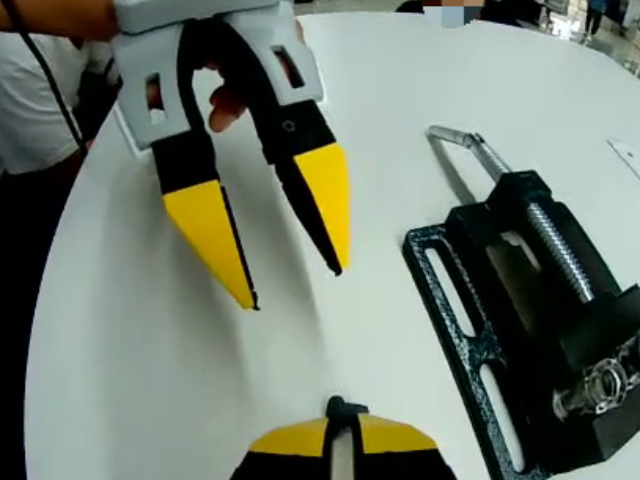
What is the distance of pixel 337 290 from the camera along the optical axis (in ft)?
0.56

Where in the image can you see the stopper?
(337, 411)

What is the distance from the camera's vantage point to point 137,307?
0.553 ft

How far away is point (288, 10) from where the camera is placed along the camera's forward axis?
0.13 m

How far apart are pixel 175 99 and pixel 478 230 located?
159 mm

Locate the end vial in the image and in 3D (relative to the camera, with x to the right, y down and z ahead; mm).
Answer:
(604, 378), at (108, 51, 84)

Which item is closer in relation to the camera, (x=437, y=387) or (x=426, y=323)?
(x=437, y=387)

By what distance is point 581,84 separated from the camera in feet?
1.23

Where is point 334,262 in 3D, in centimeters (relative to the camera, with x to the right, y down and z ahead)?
(0.5, 0.9, 12.9)

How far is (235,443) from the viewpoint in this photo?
0.410 feet

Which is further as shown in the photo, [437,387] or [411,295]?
[411,295]

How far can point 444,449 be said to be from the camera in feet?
0.39

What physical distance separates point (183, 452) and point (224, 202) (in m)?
0.11

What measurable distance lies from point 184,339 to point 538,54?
0.67 m

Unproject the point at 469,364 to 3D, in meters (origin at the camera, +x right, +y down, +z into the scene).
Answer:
(0.070, 0.058, 0.137)

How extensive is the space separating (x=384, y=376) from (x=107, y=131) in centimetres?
35.6

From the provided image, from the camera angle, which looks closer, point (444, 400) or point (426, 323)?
point (444, 400)

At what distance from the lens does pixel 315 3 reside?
307.8 cm

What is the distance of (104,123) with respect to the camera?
1.020 feet
